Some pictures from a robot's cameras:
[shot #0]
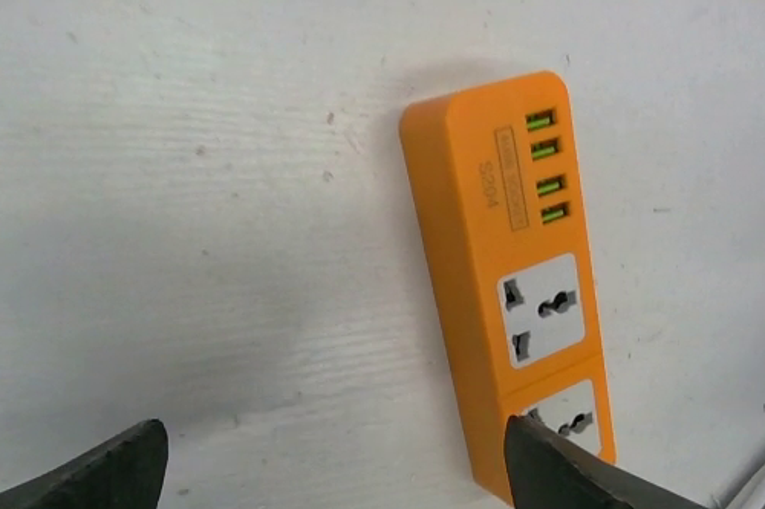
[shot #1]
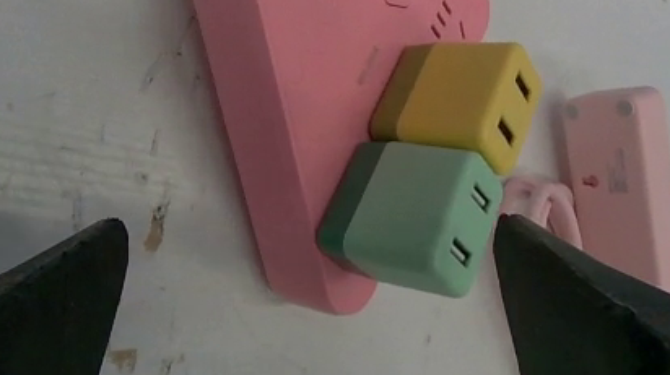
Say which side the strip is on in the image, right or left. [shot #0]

Right.

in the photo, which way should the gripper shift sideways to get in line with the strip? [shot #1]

Right.

